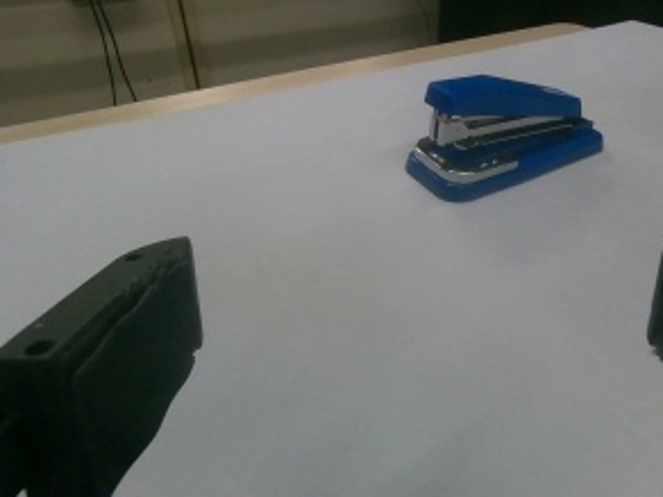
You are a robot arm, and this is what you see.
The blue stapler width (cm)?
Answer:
about 6.7 centimetres
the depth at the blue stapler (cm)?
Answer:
about 30.3 centimetres
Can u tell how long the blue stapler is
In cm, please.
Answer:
about 11.3 centimetres
